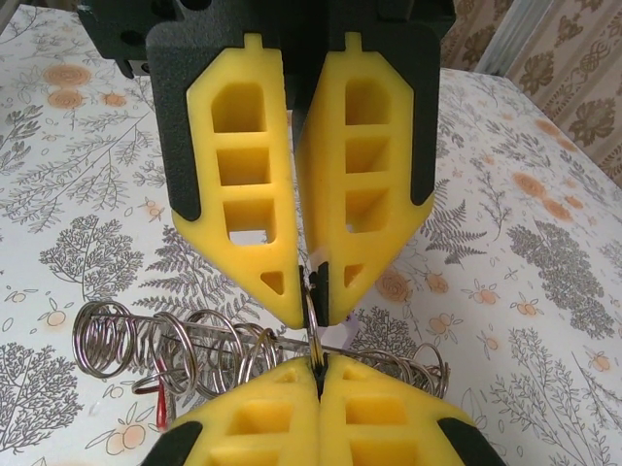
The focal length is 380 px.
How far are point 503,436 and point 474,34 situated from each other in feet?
2.190

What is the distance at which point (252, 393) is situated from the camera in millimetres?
72

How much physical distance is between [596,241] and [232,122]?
438 mm

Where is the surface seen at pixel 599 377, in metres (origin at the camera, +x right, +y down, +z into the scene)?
(0.210, 0.107, 0.276)

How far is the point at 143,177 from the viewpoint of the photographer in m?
0.298

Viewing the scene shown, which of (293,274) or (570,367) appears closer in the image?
(293,274)

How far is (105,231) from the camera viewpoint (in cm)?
25.7

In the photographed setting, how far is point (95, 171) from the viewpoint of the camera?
0.289 meters

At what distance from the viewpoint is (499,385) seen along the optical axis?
25.2 cm

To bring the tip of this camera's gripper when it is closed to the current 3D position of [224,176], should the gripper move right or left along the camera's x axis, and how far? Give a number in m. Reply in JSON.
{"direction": "left", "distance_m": 0.022}

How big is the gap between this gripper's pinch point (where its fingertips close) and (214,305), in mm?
161

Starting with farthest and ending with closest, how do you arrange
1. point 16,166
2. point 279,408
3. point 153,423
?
point 16,166 → point 153,423 → point 279,408

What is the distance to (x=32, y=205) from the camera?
0.256m

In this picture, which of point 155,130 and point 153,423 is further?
point 155,130

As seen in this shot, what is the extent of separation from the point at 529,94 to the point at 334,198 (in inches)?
28.35

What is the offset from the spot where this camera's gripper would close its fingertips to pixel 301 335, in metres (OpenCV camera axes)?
(-0.009, 0.030, 0.148)

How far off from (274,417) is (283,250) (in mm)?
33

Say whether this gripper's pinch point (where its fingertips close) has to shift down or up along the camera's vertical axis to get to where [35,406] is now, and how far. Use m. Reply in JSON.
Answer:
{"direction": "down", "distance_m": 0.049}

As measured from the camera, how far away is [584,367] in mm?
279

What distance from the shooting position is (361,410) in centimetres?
7.1

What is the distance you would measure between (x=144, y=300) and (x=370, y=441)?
0.682ft

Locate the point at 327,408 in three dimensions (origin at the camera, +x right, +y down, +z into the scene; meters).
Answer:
(0.002, 0.031, 0.066)

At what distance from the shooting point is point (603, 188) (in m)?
0.470

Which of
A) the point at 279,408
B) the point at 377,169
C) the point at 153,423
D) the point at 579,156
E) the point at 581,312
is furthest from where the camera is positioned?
the point at 579,156

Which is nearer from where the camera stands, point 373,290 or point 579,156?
point 373,290

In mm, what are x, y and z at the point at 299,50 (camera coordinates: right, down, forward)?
(-4, -50, 105)

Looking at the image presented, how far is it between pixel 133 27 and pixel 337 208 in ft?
0.224
